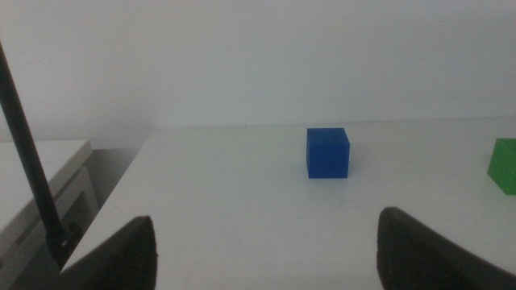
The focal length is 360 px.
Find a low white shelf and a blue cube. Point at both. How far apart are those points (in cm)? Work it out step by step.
Low white shelf: at (61, 159), depth ≈ 57.9 cm
Blue cube: at (328, 151), depth ≈ 46.4 cm
Offset in the image plane ≈ 40.1 cm
Depth offset = 57.9 − 46.4 = 11.5 cm
Distance = √(offset in the image plane² + depth offset²) = √(40.1² + 11.5²) = 41.7 cm
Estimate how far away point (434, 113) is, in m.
0.625
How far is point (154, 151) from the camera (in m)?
0.592
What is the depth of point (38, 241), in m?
0.498
